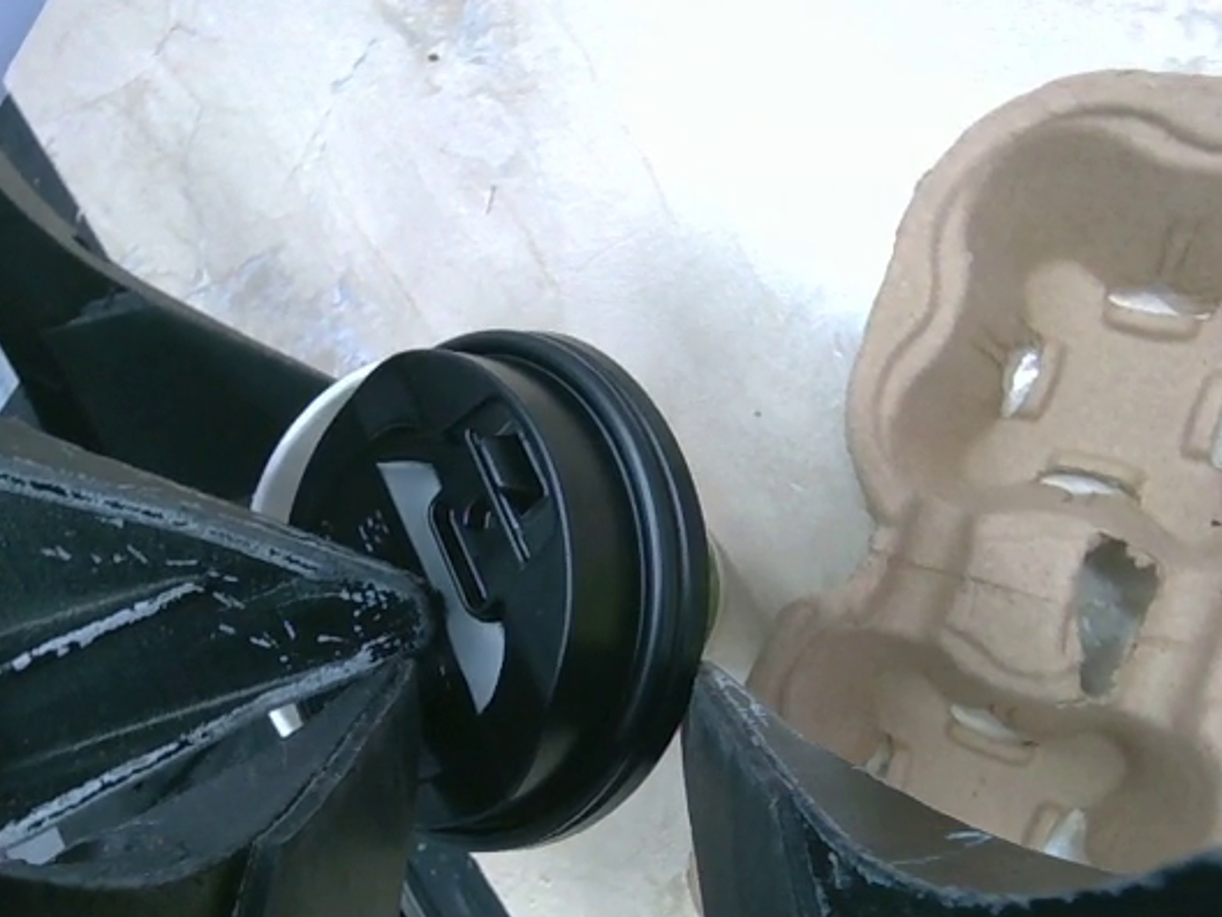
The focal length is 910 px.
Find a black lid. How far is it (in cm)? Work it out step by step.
Pixel: (501, 464)
Edges: (426, 351), (621, 799)
Size in the image = √((621 − 426)² + (799 − 351)²) = 489 px
Actual size ≈ 8.0 cm
Distance = focal length × actual size ÷ size in the image = 910 × 8.0 ÷ 489 = 14.9 cm
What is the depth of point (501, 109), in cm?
30.3
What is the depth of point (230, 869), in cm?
6.6
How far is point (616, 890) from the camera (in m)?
0.27
